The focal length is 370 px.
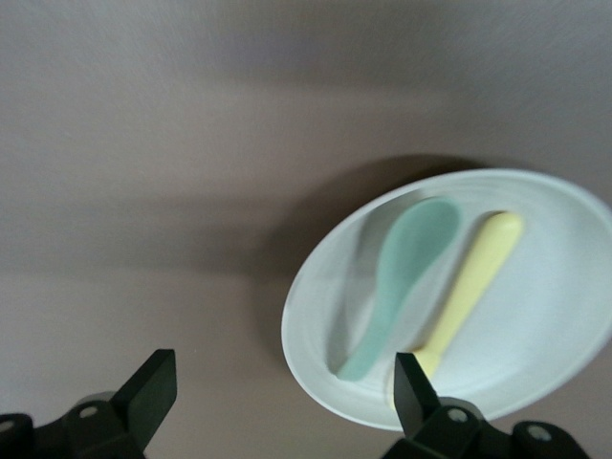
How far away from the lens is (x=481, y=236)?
19.0 cm

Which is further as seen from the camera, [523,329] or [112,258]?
[523,329]

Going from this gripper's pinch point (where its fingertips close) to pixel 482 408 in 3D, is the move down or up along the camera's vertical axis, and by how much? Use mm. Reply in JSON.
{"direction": "down", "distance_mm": 57}

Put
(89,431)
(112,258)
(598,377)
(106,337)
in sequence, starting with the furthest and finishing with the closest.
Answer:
1. (598,377)
2. (106,337)
3. (112,258)
4. (89,431)

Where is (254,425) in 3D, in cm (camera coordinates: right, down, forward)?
(-3.8, 13.4, 25.9)

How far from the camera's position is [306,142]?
0.536ft

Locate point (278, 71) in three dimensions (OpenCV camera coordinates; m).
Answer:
(-0.012, -0.065, 0.149)

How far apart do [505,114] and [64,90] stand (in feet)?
0.609

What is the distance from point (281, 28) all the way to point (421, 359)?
196 mm

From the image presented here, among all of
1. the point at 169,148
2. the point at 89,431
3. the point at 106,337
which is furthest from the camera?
the point at 106,337

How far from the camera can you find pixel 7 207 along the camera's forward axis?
6.71 inches

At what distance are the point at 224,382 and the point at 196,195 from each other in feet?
0.425

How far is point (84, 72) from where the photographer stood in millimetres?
145

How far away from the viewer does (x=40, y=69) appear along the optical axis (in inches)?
5.66

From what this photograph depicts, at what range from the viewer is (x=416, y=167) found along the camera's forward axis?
174mm

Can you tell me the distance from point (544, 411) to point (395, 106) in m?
0.254

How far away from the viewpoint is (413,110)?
15.9cm

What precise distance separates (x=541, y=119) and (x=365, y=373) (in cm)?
16.9

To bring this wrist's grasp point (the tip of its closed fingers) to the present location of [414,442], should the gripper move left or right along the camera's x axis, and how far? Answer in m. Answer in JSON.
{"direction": "right", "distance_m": 0.036}

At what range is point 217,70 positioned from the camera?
147mm

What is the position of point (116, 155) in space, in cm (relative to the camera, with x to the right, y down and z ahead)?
(-8.5, -3.4, 16.2)

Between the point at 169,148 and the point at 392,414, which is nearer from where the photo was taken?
the point at 169,148

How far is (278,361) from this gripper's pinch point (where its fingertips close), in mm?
70

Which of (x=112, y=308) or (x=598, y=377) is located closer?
(x=112, y=308)

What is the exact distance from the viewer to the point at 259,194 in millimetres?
174

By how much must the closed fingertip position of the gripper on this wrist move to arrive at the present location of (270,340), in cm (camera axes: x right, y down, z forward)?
(-1.3, 0.2, 5.9)

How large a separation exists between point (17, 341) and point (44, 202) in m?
0.097
